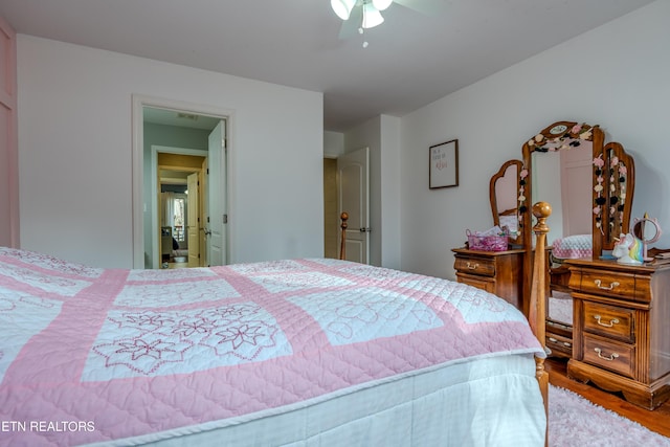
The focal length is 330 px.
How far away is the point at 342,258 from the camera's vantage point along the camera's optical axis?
2508 mm

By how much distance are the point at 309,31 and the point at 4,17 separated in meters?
2.04

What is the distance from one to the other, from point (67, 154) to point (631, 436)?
12.9ft

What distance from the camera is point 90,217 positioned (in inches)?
104

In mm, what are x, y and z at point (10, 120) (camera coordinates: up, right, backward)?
(736, -2325, -2363)

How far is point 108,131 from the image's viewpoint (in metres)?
2.70

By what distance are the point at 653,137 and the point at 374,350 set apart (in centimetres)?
239

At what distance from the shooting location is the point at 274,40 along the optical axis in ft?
8.25

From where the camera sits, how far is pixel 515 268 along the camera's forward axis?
2729 millimetres

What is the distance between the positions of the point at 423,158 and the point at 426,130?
33 centimetres

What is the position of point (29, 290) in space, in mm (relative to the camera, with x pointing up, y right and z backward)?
(-200, -911, -983)

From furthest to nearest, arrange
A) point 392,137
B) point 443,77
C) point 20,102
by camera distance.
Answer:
point 392,137, point 443,77, point 20,102

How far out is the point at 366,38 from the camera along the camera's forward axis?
246 centimetres

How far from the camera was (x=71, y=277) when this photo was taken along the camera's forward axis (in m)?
1.34

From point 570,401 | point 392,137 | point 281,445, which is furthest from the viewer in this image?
point 392,137

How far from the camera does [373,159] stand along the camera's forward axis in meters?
4.40

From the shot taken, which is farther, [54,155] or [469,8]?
[54,155]

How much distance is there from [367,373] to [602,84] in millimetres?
2679

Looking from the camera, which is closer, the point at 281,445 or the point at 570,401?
the point at 281,445

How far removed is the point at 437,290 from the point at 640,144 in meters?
1.97

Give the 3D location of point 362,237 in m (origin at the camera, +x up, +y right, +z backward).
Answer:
(-0.19, 0.38, -4.48)

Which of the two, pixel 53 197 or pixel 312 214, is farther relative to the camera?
pixel 312 214

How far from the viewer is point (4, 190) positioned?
2.28 m
